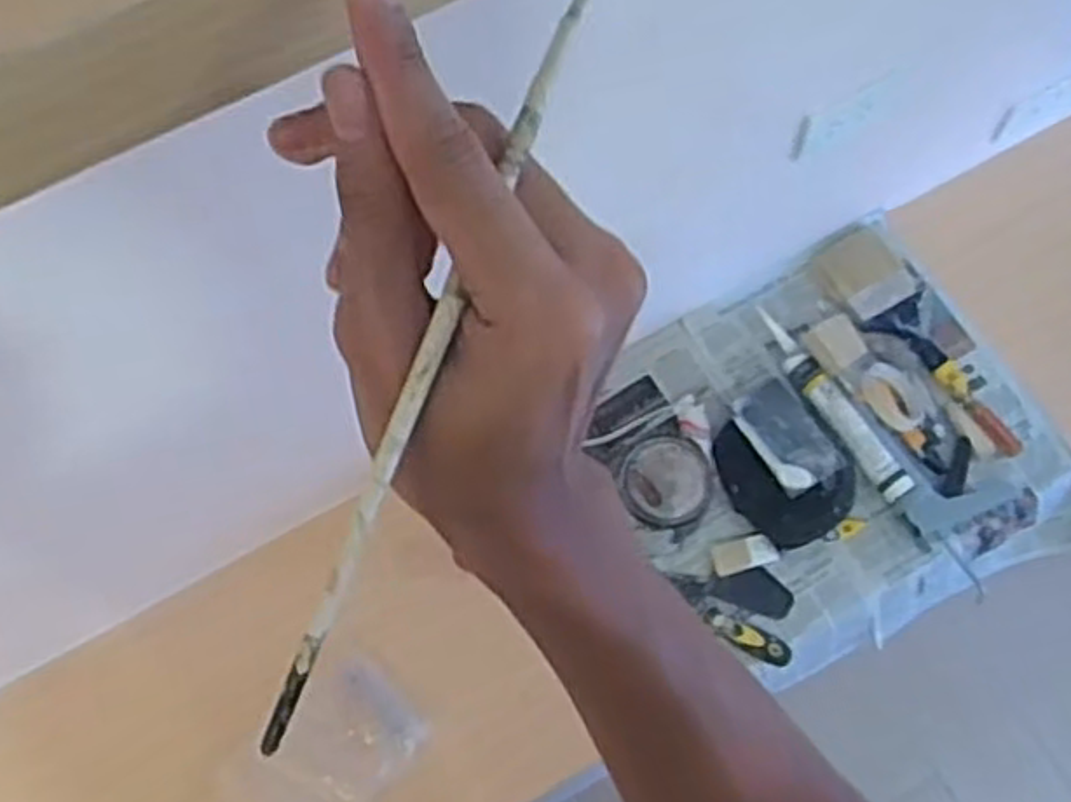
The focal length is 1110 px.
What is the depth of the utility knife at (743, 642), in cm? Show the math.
Edge pixels: (705, 616), (791, 661)
Physical span across the line of sight ≈ 11.4 cm
Apparent span = √((791 − 705)² + (661 − 616)²) = 97 px
Depth = focal length × physical span / apparent span = 1110 × 11.4 / 97 = 130.5 cm
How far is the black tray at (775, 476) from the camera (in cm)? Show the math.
Edge pixels: (734, 402), (832, 535)
Physical span across the line of sight ≈ 19.8 cm
Apparent span = √((832 − 734)² + (535 − 402)²) = 165 px
Depth = focal length × physical span / apparent span = 1110 × 19.8 / 165 = 133.2 cm
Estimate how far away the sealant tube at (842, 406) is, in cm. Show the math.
Edge pixels: (758, 310), (904, 498)
Physical span across the line of sight ≈ 28.9 cm
Apparent span = √((904 − 758)² + (498 − 310)²) = 238 px
Depth = focal length × physical span / apparent span = 1110 × 28.9 / 238 = 134.8 cm
